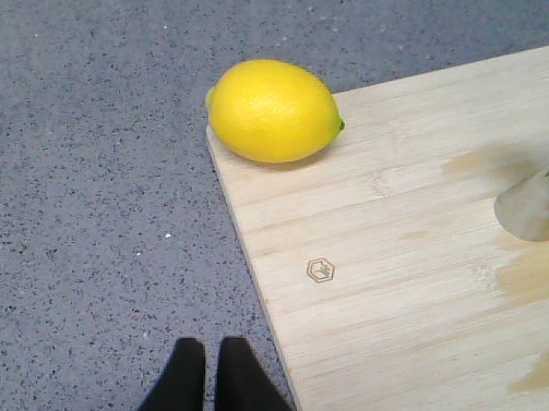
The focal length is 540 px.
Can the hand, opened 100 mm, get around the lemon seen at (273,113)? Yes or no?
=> yes
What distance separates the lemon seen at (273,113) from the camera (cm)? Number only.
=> 32.9
